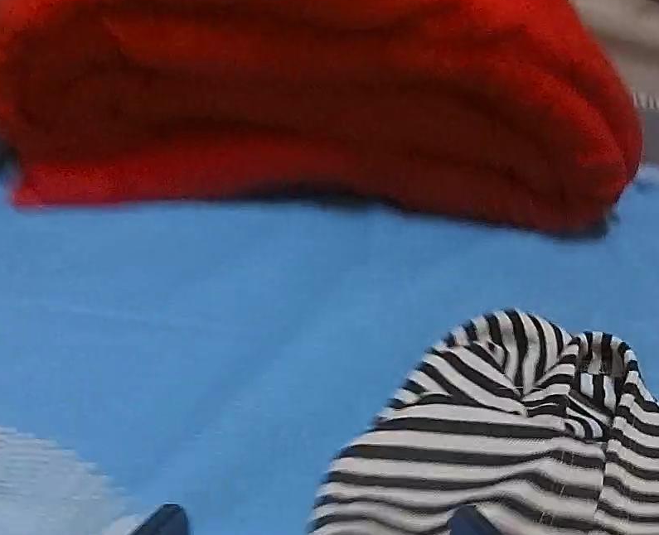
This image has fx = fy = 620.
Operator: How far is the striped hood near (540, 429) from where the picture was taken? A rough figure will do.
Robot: The camera sees the striped hood near (540, 429) at a depth of 30cm.
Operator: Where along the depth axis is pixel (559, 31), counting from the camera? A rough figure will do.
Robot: In this image, the depth of pixel (559, 31) is roughly 45cm.
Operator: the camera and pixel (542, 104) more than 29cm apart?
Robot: yep
